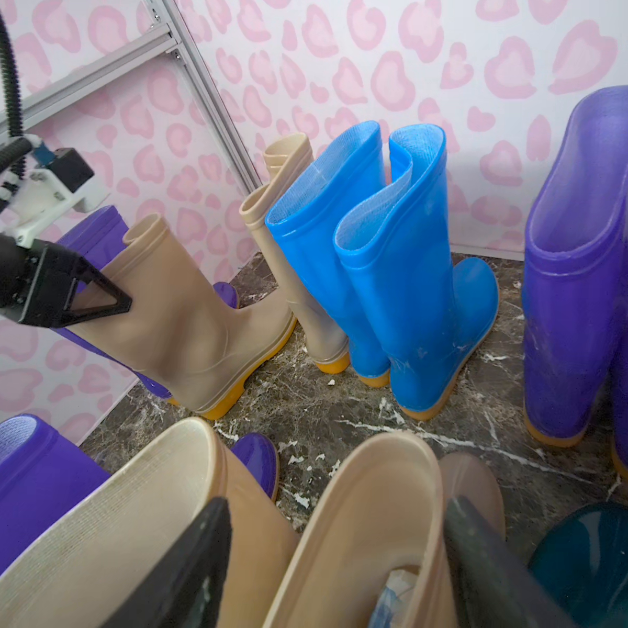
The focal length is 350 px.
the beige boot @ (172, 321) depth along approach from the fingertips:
321 mm
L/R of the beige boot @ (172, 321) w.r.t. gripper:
left
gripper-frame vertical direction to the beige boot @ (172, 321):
down
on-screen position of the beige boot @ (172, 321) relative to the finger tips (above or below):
above
